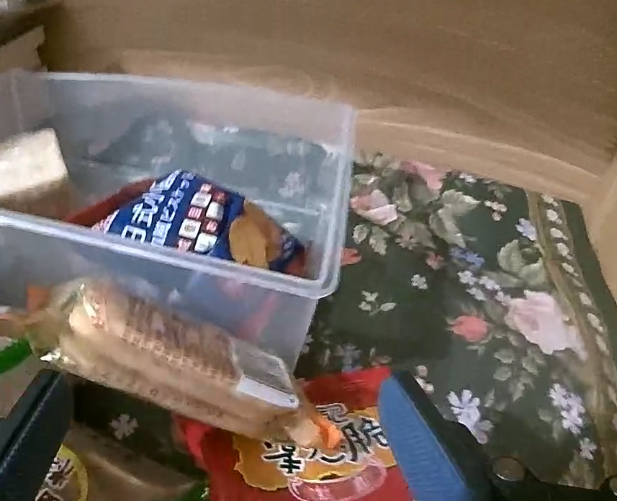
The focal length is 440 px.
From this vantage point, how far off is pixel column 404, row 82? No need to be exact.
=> 32cm
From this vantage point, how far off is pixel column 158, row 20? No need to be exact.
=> 32cm
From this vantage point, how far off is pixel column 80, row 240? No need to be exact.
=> 14cm
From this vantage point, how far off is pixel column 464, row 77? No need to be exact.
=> 31cm
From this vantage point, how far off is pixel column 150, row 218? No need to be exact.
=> 18cm
